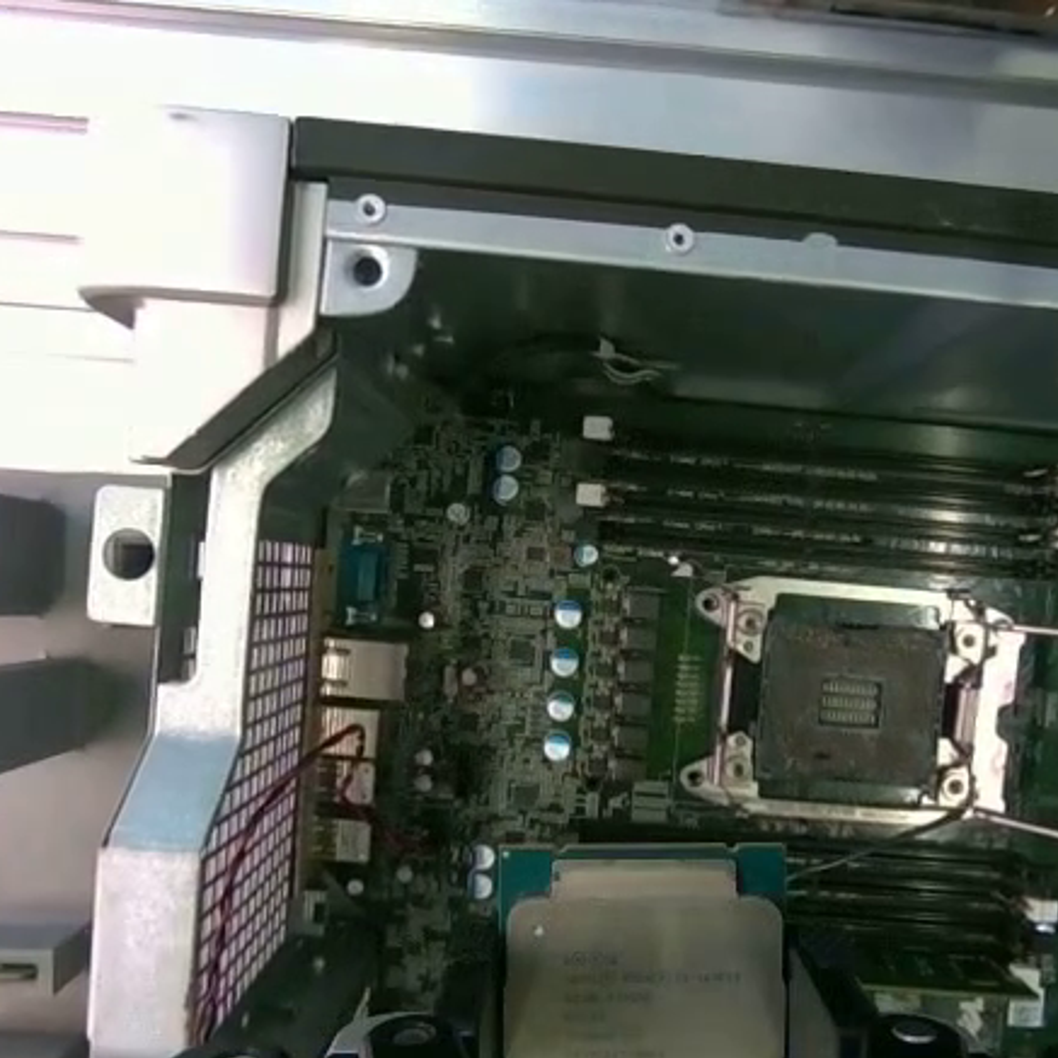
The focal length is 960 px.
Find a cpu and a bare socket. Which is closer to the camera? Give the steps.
Cpu: pixel (645, 996), depth ≈ 14.7 cm
Bare socket: pixel (848, 703), depth ≈ 30.6 cm
Depths: 14.7 < 30.6
Answer: cpu
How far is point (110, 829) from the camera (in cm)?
15.6
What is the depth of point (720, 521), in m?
0.306
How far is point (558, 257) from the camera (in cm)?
15.5
